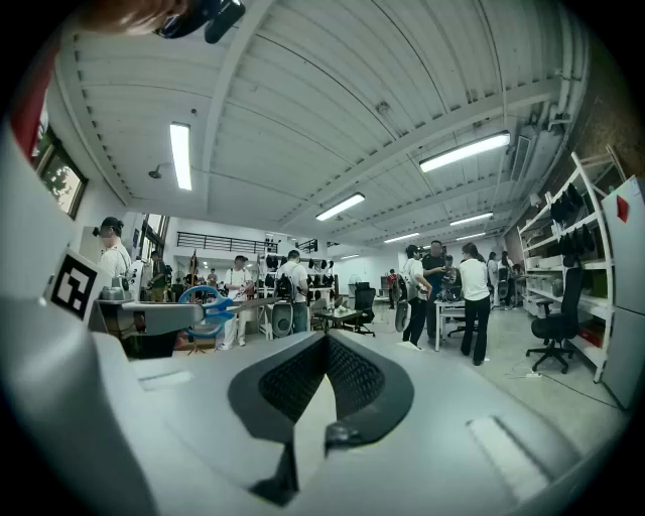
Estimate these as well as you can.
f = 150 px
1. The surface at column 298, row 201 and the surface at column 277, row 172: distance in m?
0.92
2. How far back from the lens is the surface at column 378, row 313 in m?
4.16
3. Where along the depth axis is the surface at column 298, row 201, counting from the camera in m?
3.02
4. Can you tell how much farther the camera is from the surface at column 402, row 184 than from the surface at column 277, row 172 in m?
0.33
